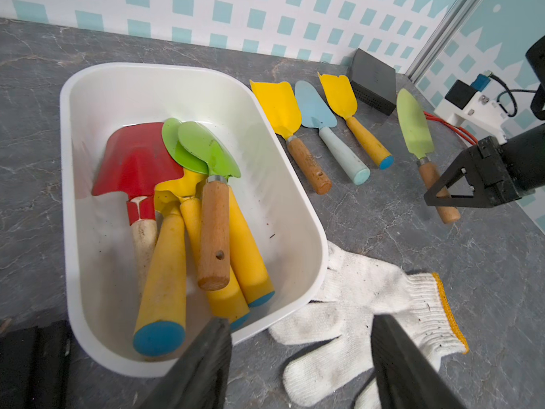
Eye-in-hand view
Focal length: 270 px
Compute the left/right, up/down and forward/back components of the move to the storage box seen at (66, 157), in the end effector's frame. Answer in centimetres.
Left by 15.1 cm, up by 2.2 cm, forward by 10.0 cm
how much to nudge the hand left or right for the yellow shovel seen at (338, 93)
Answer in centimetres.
Right by 7.4 cm
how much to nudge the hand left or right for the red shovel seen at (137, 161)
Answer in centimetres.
Left by 13.8 cm
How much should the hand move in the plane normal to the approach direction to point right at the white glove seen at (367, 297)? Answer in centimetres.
Right by 7.0 cm, down by 13.0 cm
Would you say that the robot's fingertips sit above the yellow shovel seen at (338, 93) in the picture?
No
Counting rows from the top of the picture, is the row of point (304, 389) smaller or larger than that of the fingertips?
Larger
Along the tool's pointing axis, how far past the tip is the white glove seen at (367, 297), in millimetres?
About 128 mm
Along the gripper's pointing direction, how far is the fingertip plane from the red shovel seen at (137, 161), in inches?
About 5.9 in
